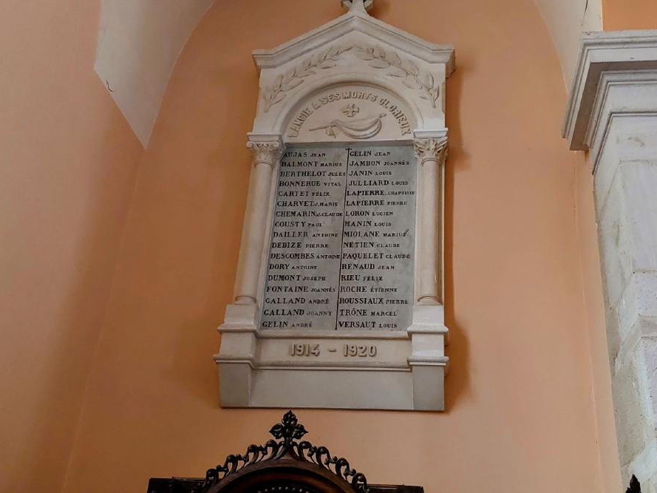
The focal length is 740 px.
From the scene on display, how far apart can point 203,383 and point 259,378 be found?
0.27 metres

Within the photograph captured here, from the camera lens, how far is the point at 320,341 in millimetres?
3285

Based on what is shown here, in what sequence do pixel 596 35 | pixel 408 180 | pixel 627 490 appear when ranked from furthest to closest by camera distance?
1. pixel 408 180
2. pixel 596 35
3. pixel 627 490

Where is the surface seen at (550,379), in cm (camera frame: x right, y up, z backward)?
(95, -57, -319)

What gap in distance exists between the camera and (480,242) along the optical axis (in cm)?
356

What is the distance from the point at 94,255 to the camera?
11.6 ft

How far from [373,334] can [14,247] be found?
1526 millimetres

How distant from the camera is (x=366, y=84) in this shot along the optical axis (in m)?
4.02

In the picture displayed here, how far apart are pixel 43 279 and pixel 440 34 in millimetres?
2574

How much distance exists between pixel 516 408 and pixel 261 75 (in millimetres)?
2228

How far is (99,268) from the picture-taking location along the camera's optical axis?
3575 mm

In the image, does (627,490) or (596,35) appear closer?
(627,490)

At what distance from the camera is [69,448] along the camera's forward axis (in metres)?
3.26

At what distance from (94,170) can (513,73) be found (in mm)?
2273

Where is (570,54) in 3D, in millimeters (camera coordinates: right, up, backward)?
(1238, 984, -3802)

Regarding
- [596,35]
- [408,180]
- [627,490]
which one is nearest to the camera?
[627,490]

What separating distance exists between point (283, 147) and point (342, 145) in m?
0.31

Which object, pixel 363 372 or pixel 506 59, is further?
pixel 506 59

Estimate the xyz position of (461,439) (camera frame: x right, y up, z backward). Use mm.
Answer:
(554, -803, -3090)

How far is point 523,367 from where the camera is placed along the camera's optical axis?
3.23 metres

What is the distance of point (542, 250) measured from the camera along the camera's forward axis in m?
3.50

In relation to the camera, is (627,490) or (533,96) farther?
(533,96)

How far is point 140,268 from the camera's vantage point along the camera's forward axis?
372cm
